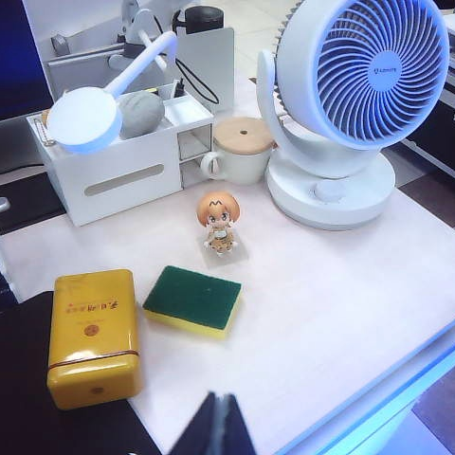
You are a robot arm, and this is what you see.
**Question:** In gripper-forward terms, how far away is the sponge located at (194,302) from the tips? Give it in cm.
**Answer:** 34.6

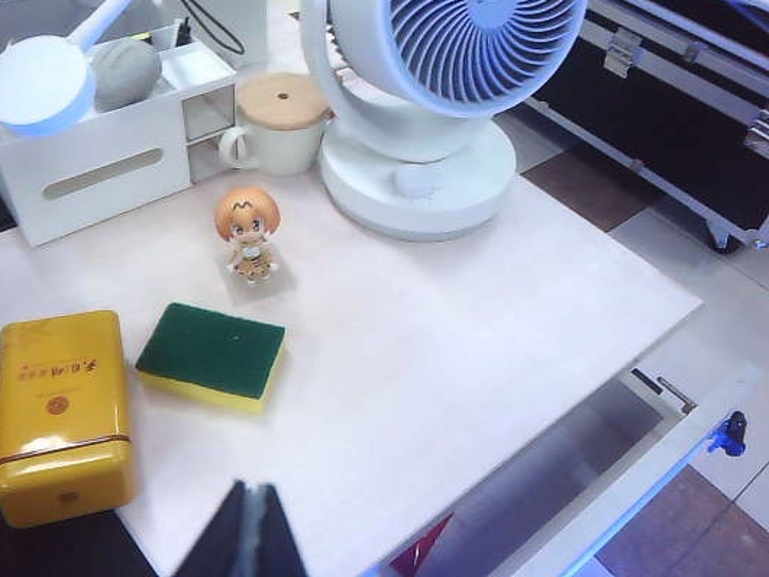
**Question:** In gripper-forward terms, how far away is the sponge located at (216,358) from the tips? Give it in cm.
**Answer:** 34.1

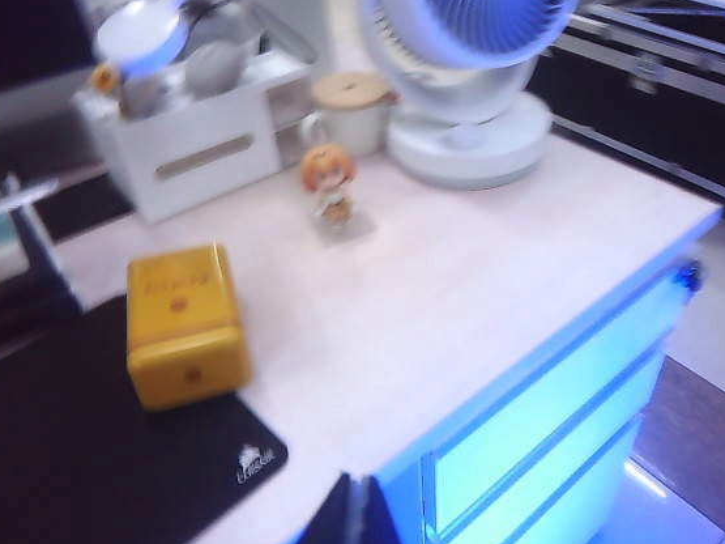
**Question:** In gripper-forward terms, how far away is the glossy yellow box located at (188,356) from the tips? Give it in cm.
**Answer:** 28.5

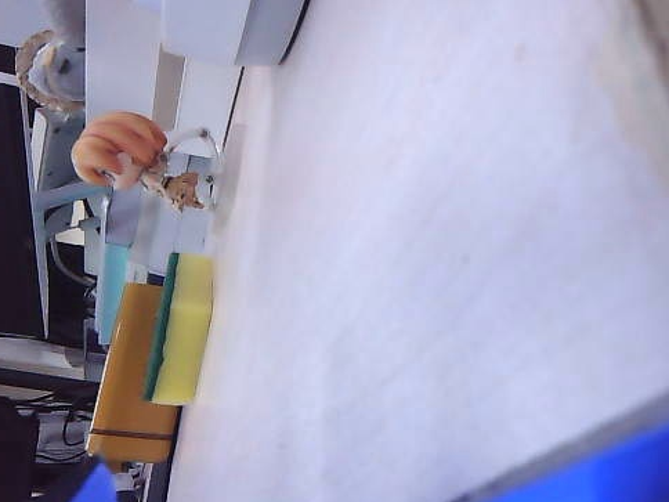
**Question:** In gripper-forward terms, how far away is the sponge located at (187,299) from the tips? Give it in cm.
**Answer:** 26.0

